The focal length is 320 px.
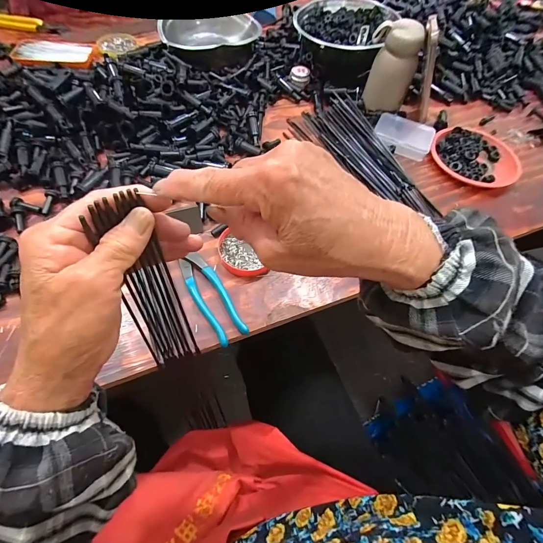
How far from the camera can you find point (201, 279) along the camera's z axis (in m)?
0.420

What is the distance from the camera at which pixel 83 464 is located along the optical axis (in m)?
0.193

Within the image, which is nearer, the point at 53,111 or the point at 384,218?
the point at 384,218

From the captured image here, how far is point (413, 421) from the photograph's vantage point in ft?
3.354

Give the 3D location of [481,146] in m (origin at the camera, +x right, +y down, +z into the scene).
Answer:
(0.405, -0.241, 0.609)

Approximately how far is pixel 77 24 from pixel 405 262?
982 mm

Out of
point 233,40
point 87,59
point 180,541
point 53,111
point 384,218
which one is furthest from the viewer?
point 233,40

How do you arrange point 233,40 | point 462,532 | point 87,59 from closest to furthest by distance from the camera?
1. point 462,532
2. point 87,59
3. point 233,40

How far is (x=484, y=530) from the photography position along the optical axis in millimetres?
195

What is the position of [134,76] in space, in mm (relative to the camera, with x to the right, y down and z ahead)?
(-235, -334, 541)

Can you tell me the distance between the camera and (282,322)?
1.299 feet

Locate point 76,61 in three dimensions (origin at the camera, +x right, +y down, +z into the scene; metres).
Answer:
(-0.404, -0.434, 0.654)

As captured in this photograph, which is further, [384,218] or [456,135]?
[456,135]

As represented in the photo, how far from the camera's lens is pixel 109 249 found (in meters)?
0.189

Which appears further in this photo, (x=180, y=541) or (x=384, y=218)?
(x=180, y=541)

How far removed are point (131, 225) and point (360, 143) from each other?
0.474 meters

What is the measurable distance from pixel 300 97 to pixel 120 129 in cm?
35.9

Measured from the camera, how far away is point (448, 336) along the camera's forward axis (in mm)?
188

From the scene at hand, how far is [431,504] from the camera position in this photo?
0.225 metres

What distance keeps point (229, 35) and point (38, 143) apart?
1.623ft

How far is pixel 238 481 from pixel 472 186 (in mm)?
599

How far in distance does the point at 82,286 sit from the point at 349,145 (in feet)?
1.659

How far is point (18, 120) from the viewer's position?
1.617 feet
